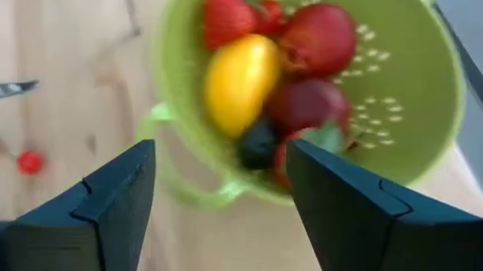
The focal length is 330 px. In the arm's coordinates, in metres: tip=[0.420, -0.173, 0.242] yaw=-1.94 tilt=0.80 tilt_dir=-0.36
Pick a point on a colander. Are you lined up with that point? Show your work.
Colander: at (418, 103)
Going straight down, the gripper lands at: (222, 177)
Error right in the picture ≈ 0.106 m
Error up in the picture ≈ 0.042 m
Picture right, in the arm's axes = (cos(yaw), sin(yaw)) = (cos(-1.94), sin(-1.94)) = (-0.361, -0.933)
Picture up, in the arm's axes = (-sin(yaw), cos(yaw)) = (0.933, -0.361)
Move = error right · picture right + error up · picture up = 0.106 · (-0.361, -0.933) + 0.042 · (0.933, -0.361) = (0.001, -0.114) m
Goal = tip + move = (0.420, -0.173) + (0.001, -0.114) = (0.421, -0.287) m
Length of the move = √(0.001² + (-0.114)²) = 0.114 m
Lined up (within 0.02 m)? 0.114 ≥ 0.02, so no
